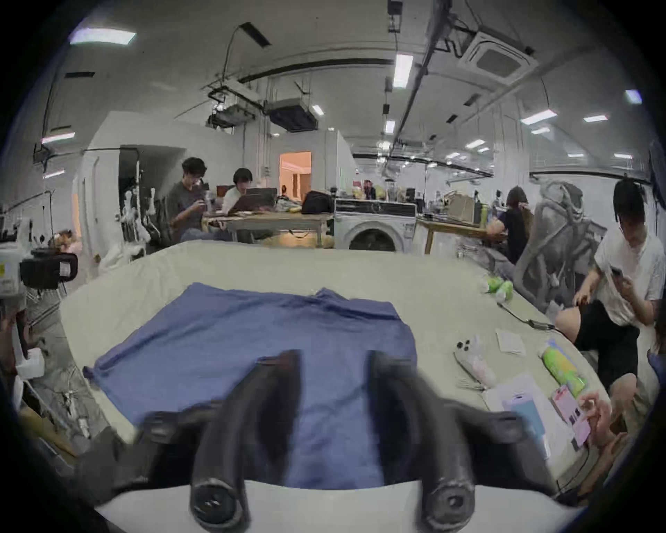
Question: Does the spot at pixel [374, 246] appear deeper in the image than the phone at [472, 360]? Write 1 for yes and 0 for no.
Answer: 1

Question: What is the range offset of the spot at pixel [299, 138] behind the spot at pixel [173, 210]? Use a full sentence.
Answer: From the viewpoint, the spot at pixel [299, 138] is farther than the spot at pixel [173, 210] by approximately 416.7 centimeters.

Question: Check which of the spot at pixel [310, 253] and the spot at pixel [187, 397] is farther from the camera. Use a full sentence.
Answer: Of the spot at pixel [310, 253] and the spot at pixel [187, 397], the one farther from the camera is the spot at pixel [310, 253].

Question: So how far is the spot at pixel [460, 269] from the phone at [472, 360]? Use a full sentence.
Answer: The 3D distance between the spot at pixel [460, 269] and the phone at [472, 360] comes to 70.1 centimeters.

